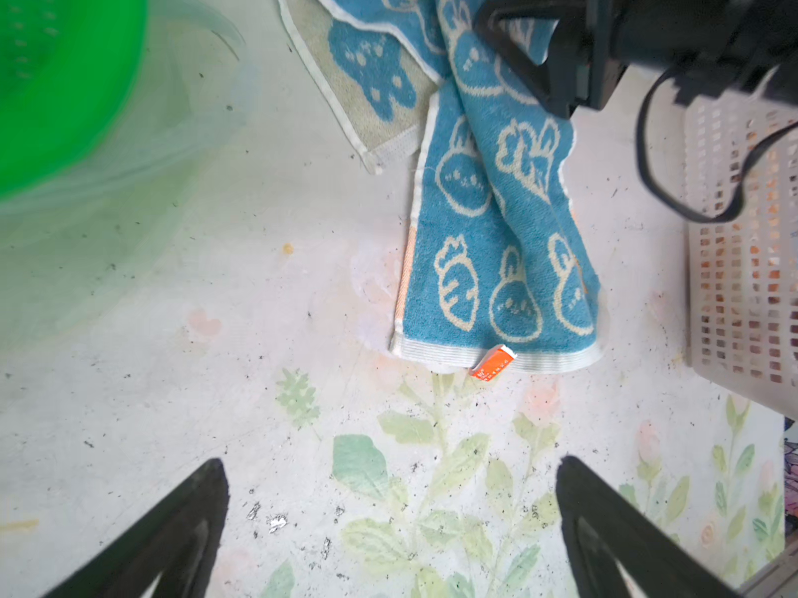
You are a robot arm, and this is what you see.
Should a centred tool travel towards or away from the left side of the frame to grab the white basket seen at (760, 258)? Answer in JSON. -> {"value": "away from"}
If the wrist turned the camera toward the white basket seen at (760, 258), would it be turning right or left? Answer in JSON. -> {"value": "right"}
